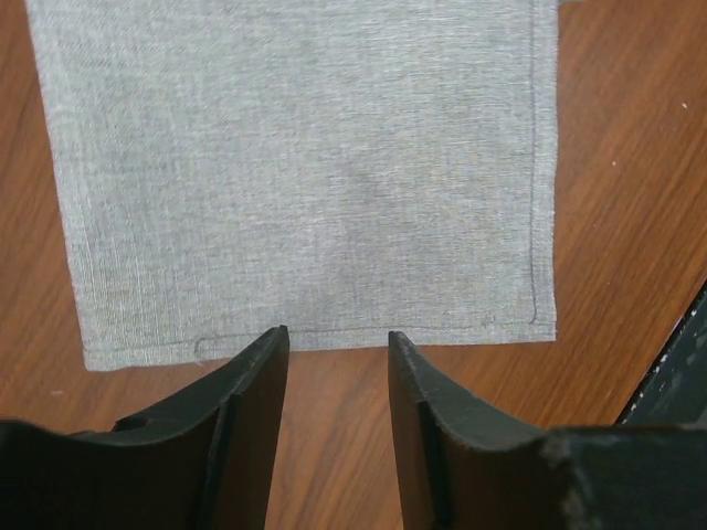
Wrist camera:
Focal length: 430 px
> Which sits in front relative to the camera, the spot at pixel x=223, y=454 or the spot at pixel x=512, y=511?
The spot at pixel x=512, y=511
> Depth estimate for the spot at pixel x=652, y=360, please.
25.7 cm
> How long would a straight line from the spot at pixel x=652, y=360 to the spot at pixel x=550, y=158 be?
13.9 cm
